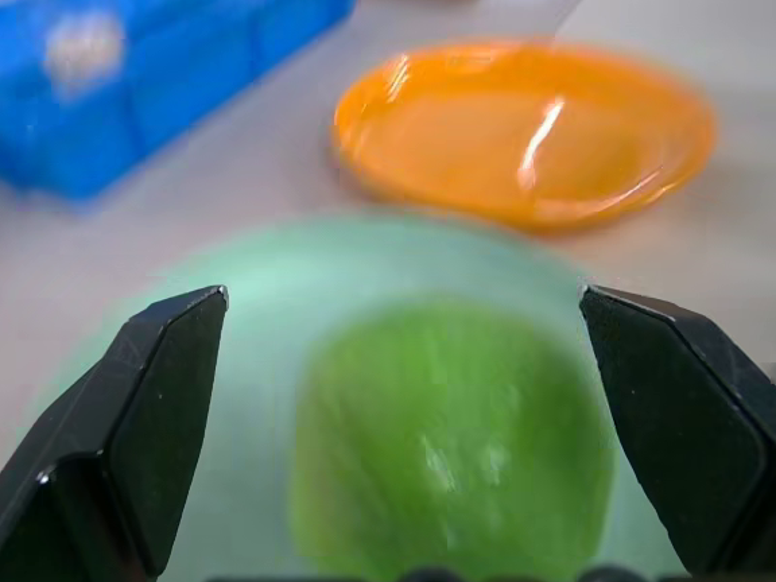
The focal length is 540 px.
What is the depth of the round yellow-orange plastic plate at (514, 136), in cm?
26.7
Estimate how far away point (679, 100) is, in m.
0.287
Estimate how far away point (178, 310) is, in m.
0.083
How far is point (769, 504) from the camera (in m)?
0.060
